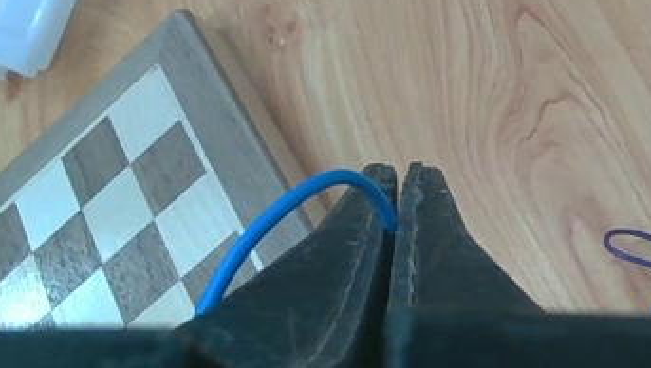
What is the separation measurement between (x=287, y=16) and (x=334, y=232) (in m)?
0.274

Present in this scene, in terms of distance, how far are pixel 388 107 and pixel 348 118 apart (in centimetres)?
1.8

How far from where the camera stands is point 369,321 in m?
0.085

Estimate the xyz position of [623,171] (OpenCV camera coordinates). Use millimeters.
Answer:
(103, -4, 272)

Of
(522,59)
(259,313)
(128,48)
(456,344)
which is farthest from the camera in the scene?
(128,48)

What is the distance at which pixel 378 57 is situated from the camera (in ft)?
1.105

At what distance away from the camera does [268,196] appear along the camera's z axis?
31.8cm

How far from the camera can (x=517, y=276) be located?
0.284 metres

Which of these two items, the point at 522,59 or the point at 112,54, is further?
the point at 112,54

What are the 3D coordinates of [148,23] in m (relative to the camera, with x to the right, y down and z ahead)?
(-0.087, -0.081, 0.416)

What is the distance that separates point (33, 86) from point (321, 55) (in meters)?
0.180

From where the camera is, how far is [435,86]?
320mm

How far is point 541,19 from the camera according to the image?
0.302 meters

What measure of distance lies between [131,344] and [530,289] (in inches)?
10.16

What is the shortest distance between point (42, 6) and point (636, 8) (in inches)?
11.06

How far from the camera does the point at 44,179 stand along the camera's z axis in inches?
15.18

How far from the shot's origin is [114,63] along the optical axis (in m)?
0.421

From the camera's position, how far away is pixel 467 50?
0.316 meters

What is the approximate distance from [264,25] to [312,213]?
10.8 centimetres

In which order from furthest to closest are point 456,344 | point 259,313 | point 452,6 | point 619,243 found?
point 452,6, point 619,243, point 259,313, point 456,344

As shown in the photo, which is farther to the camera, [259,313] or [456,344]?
[259,313]

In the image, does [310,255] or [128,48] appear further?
[128,48]

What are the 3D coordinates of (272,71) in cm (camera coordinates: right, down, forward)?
(-2.3, -5.1, 36.5)
